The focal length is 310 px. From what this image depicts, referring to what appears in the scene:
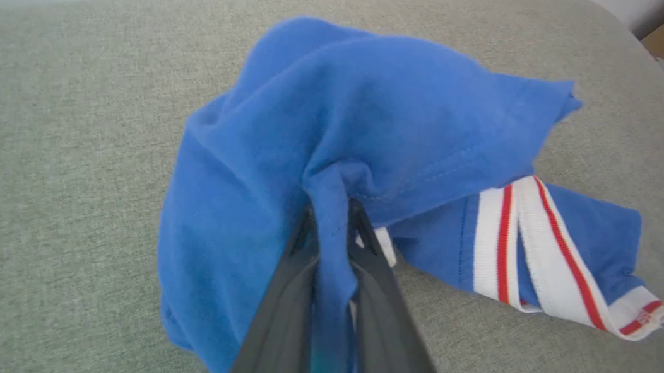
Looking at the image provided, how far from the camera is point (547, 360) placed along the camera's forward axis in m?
0.170

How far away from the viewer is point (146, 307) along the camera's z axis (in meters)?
0.132

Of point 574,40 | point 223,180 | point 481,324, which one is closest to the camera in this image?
point 223,180

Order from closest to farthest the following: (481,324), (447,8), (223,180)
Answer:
(223,180), (481,324), (447,8)

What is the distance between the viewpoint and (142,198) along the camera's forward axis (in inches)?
5.95

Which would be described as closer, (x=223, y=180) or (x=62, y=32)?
(x=223, y=180)

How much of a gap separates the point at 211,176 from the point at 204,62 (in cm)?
12.6

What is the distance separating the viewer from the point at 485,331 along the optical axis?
0.539 feet

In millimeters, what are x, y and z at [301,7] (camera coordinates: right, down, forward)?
(-25, -147, 251)

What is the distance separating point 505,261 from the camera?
139 millimetres

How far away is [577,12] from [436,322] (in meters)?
0.468

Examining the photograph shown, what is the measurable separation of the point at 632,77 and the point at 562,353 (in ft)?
1.228

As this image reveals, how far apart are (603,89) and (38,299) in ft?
1.593

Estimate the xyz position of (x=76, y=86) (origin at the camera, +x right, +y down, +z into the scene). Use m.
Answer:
(-0.143, -0.056, 0.173)

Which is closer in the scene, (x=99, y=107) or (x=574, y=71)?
(x=99, y=107)

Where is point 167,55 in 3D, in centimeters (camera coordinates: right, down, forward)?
(-10.4, -8.3, 19.7)

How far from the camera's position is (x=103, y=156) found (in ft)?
0.513

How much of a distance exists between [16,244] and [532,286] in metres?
0.232

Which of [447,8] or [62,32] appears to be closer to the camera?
[62,32]

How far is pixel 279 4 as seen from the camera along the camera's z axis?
0.813 ft

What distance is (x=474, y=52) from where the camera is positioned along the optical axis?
0.910ft

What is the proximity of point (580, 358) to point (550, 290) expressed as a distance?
85 millimetres

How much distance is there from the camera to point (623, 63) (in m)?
0.357
